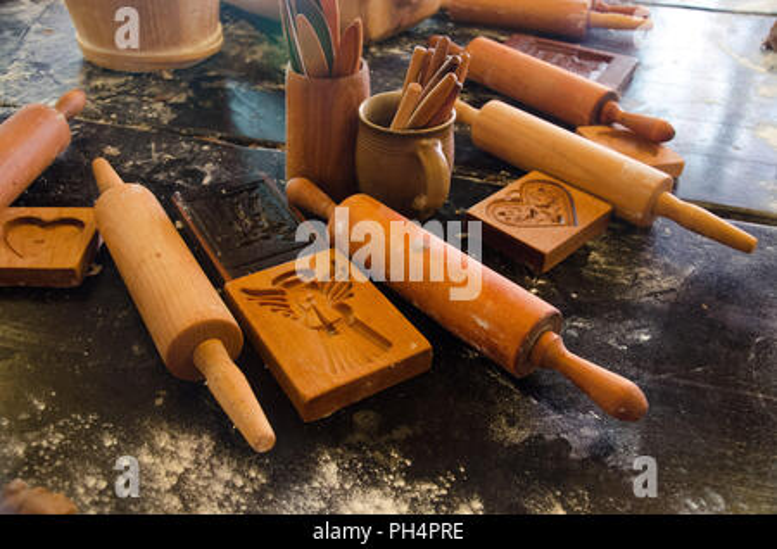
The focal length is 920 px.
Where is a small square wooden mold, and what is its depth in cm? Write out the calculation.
Location: (327, 335)
Opposite edges: (225, 287), (415, 375)
Size in pixels = √((415 - 225)² + (375 - 287)²) = 209 px
True size ≈ 18.4 cm
Depth = focal length × true size / size in pixels = 920 × 18.4 / 209 = 81.0 cm
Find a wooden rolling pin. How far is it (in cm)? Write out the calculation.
Location: (487, 313)
Opposite edges: (290, 182), (643, 413)
Size in pixels = √((643 - 290)² + (413 - 182)²) = 422 px
True size ≈ 36.6 cm
Depth = focal length × true size / size in pixels = 920 × 36.6 / 422 = 79.8 cm
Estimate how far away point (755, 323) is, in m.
0.891
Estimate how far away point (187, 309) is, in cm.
78.0
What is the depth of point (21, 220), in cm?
93.6
